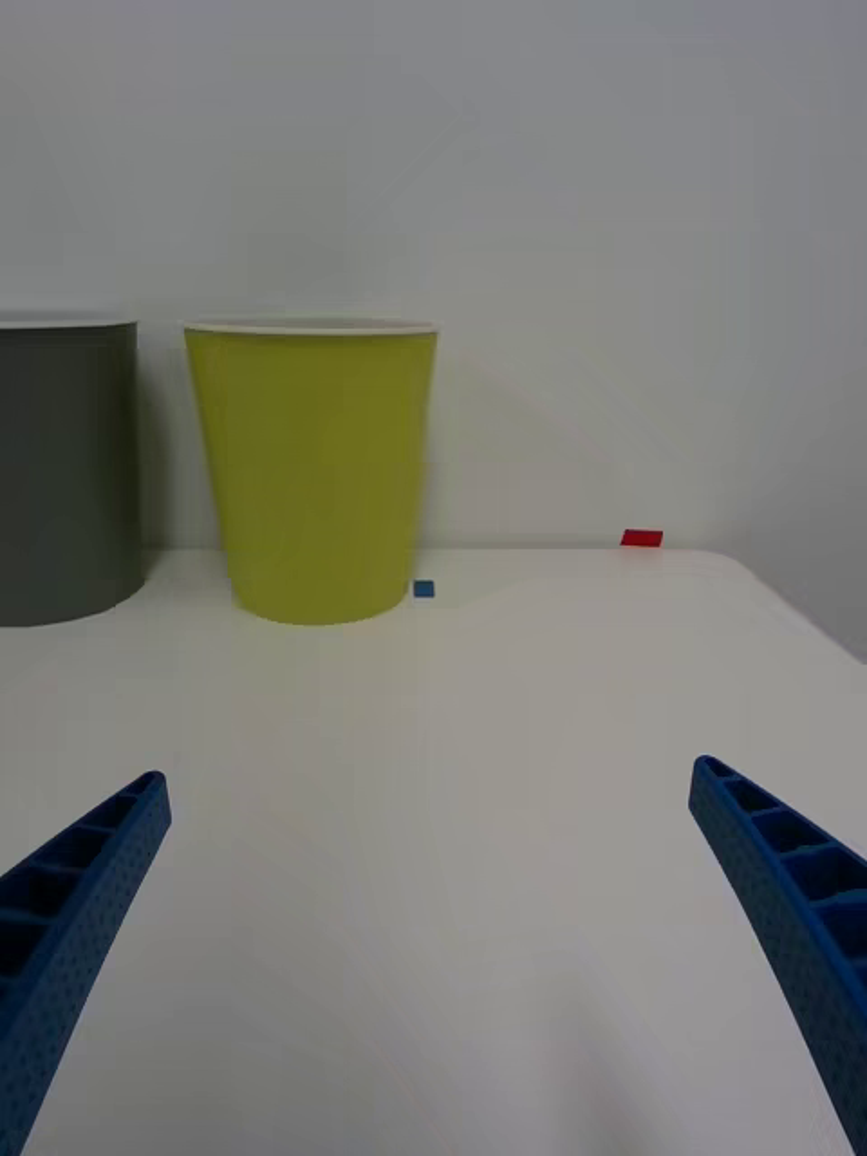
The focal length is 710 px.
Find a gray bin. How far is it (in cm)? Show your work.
Location: (62, 466)
Edge pixels: (73, 320), (73, 618)
Size in pixels = 618 - 320 = 298 px
True size ~ 23.2 cm
Distance = focal length * true size / size in pixels = 710 * 23.2 / 298 = 55.3 cm
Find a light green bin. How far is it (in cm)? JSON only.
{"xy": [320, 472], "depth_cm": 52.0}
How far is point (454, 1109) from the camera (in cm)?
24.3
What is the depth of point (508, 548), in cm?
76.3
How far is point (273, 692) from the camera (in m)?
0.48
